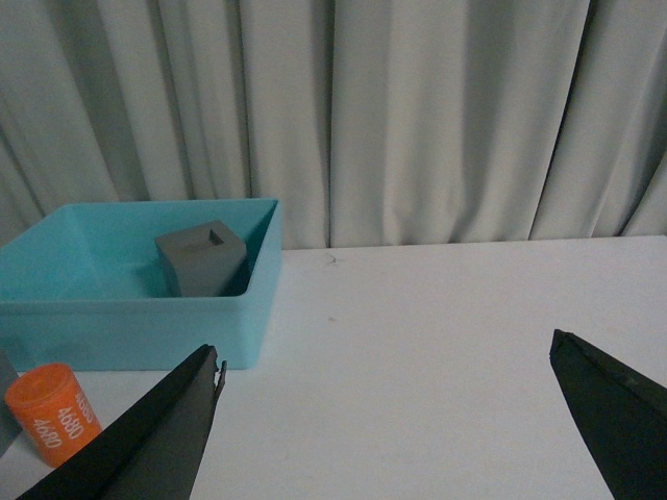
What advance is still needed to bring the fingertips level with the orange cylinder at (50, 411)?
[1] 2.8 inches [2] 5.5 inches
2

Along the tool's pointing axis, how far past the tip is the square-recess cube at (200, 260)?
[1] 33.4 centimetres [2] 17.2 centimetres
1

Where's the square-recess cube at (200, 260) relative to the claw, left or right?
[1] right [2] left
2

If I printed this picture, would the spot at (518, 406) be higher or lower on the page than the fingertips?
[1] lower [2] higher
1

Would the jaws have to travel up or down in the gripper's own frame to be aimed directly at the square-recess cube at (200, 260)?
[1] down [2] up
1

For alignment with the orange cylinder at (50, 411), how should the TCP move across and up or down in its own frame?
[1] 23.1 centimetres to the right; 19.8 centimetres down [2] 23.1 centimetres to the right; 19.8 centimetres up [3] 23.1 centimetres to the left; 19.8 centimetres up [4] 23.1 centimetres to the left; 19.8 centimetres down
4

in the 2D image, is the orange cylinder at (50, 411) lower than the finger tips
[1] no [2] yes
2

